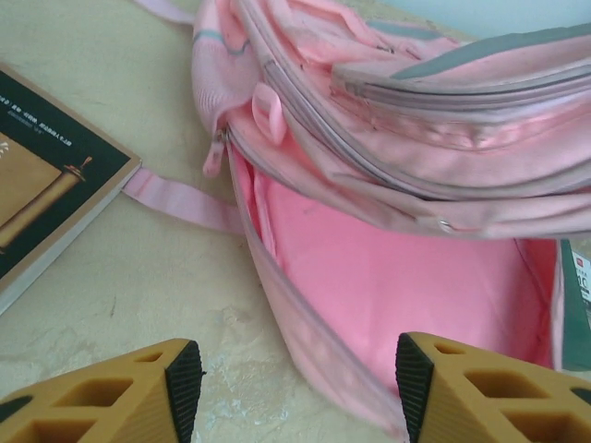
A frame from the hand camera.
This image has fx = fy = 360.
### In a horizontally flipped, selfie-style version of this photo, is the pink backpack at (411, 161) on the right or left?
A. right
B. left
B

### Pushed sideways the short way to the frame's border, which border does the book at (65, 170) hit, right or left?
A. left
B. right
A

